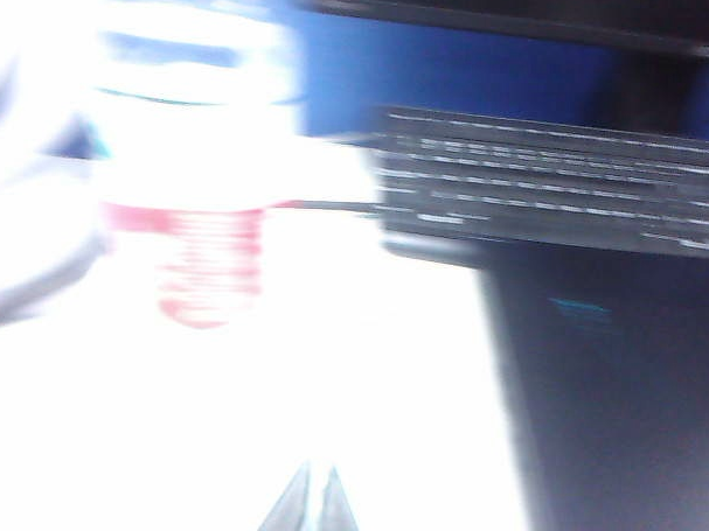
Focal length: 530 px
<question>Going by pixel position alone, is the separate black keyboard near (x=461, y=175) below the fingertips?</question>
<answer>no</answer>
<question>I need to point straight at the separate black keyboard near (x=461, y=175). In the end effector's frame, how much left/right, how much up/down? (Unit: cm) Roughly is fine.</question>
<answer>7 cm right, 6 cm down</answer>
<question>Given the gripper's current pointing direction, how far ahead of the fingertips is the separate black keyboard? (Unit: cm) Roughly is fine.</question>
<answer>30 cm</answer>
